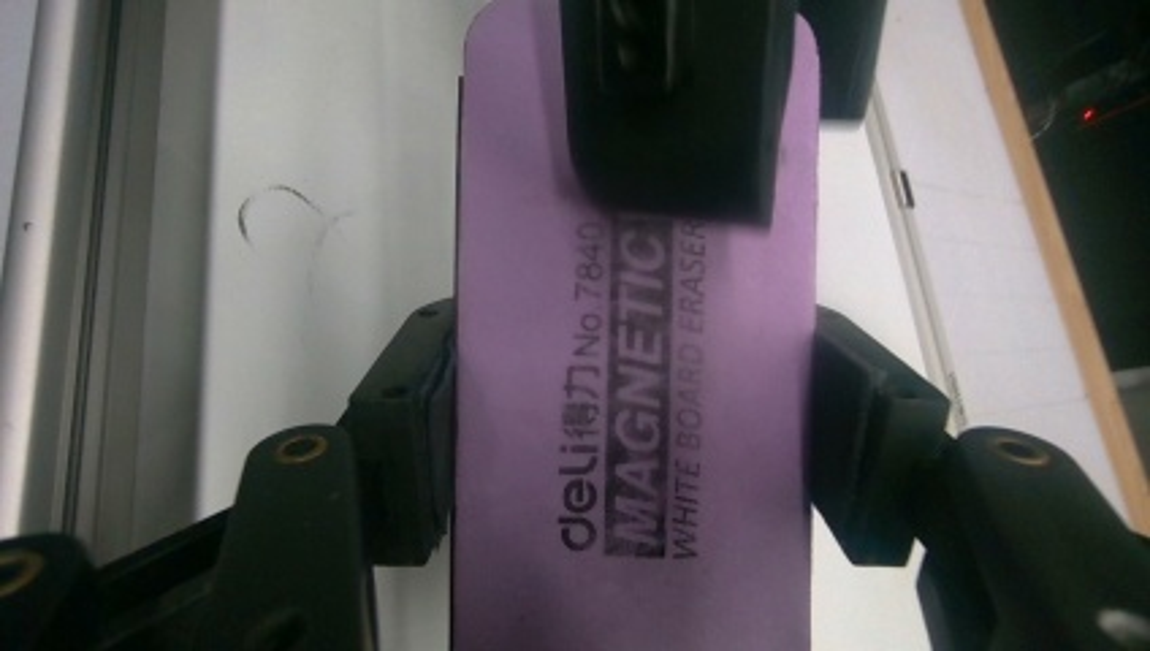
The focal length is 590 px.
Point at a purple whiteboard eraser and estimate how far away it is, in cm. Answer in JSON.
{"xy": [636, 318], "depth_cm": 7.7}
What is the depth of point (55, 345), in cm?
11.1
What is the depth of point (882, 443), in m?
0.069
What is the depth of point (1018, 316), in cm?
31.9
